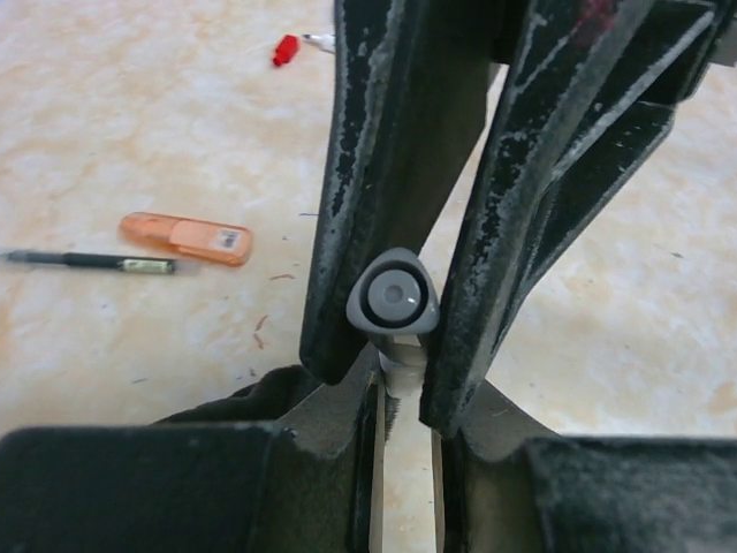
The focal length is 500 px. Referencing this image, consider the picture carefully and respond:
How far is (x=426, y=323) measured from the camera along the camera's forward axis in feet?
0.21

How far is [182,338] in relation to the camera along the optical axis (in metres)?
0.30

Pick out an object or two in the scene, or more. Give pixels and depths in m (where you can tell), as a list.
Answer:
- white-barrelled marker (405, 373)
- greyish cap (390, 297): 0.066 m
- thin dark pen (86, 262): 0.323 m
- orange marker (187, 237): 0.326 m
- red cap (285, 50): 0.435 m

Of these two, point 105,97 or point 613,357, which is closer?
point 613,357

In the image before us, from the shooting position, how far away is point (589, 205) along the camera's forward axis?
0.09m

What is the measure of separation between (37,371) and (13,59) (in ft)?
0.96

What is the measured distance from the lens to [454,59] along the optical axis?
0.07 m

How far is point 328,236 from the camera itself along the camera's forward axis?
0.07 meters

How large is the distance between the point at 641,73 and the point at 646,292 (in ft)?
0.98

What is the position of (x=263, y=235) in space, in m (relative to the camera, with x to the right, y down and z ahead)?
(-0.070, -0.028, 0.344)

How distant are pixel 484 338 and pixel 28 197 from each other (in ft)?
1.27

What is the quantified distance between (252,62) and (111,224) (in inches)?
7.58

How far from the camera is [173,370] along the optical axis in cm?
29.3

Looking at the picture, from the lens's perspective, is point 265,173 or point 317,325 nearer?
point 317,325

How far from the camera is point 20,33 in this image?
450 mm

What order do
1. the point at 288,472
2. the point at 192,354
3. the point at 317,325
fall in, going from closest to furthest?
the point at 288,472, the point at 317,325, the point at 192,354

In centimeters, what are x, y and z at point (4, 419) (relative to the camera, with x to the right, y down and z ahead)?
(-19.2, 7.6, 27.8)

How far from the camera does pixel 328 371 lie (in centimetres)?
7.4
